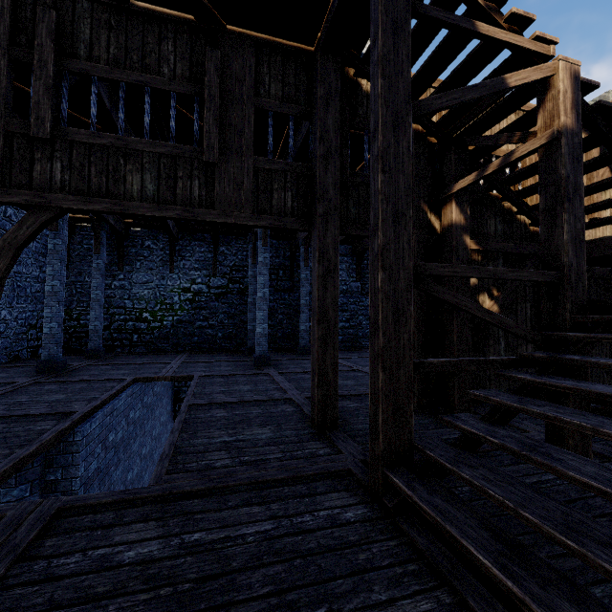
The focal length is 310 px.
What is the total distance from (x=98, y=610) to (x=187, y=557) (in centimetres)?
51

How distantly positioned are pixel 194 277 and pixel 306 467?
1384cm

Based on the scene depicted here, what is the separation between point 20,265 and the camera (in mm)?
11602

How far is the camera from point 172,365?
10.3 meters

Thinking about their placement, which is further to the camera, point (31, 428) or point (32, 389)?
point (32, 389)

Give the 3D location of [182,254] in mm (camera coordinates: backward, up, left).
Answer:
(-15406, 2576, 6235)

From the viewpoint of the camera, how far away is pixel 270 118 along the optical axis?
4707mm

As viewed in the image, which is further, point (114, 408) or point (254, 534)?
point (114, 408)

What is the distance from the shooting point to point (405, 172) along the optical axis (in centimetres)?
286

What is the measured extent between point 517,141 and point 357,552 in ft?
16.4

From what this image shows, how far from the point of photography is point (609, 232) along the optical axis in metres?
6.77

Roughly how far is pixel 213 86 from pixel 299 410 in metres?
5.26

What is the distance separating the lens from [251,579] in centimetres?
191

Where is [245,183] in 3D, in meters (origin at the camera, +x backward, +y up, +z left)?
(-4.52, 1.82, 0.90)

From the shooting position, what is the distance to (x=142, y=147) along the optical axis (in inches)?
164

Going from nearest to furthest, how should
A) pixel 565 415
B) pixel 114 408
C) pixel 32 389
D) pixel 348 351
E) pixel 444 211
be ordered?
pixel 565 415 → pixel 444 211 → pixel 114 408 → pixel 32 389 → pixel 348 351

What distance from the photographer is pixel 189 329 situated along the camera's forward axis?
15.2 meters

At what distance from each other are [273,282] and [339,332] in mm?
4584

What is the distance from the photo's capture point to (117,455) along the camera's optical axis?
6594 millimetres

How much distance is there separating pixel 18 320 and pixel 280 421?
1247 cm

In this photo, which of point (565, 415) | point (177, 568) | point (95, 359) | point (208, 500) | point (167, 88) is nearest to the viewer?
point (177, 568)

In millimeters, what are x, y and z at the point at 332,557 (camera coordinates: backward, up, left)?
(-2094, -1718, -180)
